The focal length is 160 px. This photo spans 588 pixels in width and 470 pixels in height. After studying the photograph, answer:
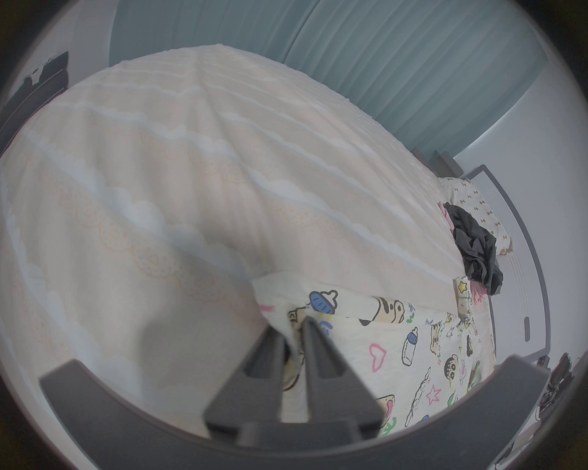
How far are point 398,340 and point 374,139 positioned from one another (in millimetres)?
510

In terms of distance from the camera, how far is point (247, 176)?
0.109m

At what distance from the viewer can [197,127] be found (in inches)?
4.28

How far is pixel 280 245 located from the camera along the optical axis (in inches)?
3.75

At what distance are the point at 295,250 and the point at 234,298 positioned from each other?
46 millimetres

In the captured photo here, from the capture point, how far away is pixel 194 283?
0.215 ft

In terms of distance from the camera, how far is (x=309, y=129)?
20.7 centimetres

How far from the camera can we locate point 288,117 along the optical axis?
20.0 centimetres

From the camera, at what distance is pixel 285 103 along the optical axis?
0.223 metres

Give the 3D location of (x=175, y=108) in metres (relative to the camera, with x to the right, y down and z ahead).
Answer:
(-0.120, -0.129, 0.110)

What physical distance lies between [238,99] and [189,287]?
0.776 ft

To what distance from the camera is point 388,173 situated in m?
0.276

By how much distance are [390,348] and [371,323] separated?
3.3 cm

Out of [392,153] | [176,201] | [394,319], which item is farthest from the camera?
[392,153]

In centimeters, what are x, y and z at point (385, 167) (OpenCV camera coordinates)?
(19.3, -14.2, 28.8)

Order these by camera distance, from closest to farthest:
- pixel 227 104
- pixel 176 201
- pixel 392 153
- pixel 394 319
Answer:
pixel 176 201, pixel 394 319, pixel 227 104, pixel 392 153

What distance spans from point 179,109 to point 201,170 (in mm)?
101

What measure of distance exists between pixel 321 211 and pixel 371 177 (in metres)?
0.151

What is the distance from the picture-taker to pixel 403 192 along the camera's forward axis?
0.277 meters

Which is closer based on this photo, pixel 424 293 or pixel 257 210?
pixel 257 210

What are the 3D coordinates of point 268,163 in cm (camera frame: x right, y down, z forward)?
(-2.2, -6.2, 12.9)

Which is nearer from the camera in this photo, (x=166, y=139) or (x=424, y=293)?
(x=166, y=139)

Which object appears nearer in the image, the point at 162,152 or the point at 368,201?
the point at 162,152
